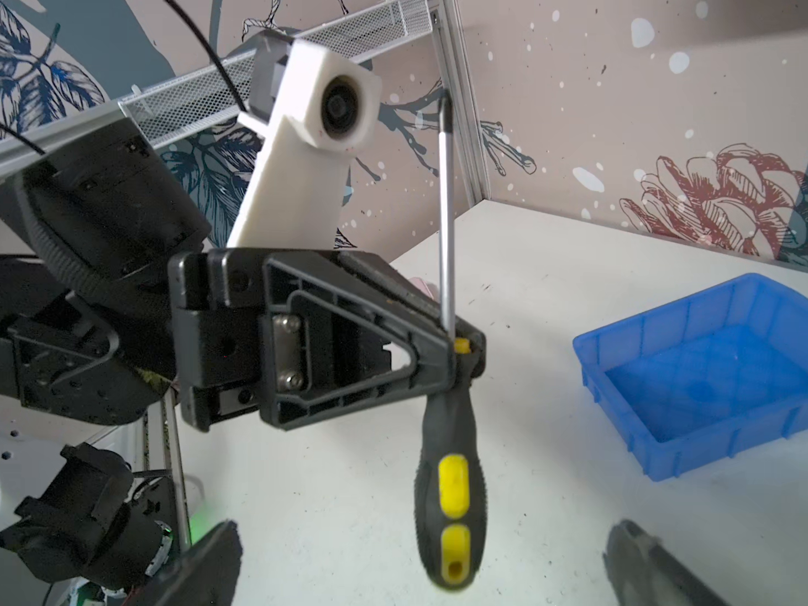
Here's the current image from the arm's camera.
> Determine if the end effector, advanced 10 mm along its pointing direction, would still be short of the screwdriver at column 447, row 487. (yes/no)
Yes.
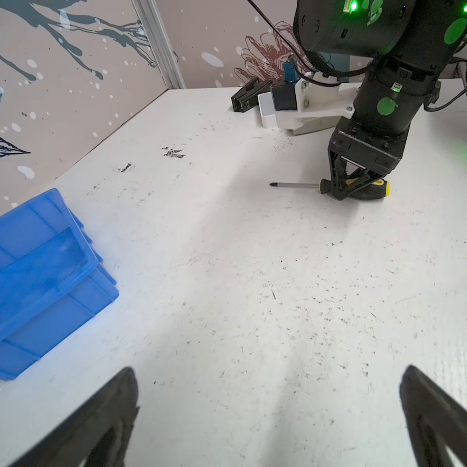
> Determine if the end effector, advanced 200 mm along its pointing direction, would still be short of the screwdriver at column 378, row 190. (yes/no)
Yes.
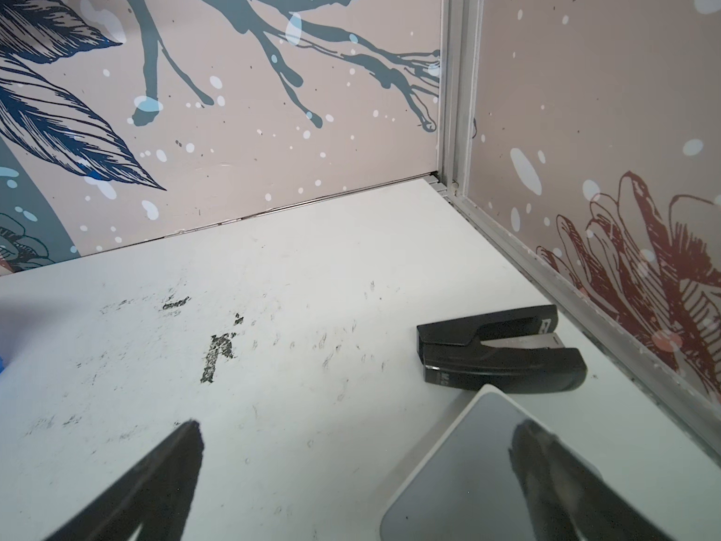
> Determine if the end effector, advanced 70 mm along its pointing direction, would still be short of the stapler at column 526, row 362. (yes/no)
Yes.
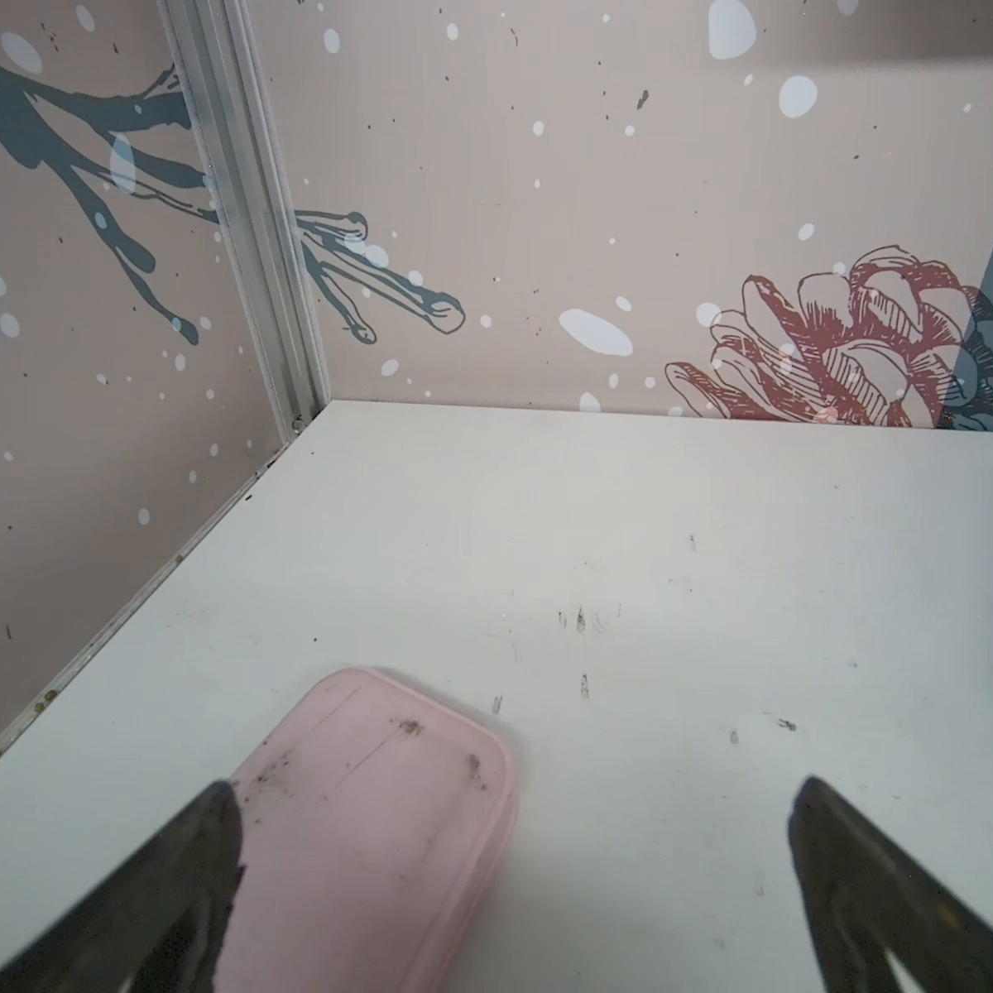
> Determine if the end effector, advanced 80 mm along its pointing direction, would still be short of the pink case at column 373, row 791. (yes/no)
No.
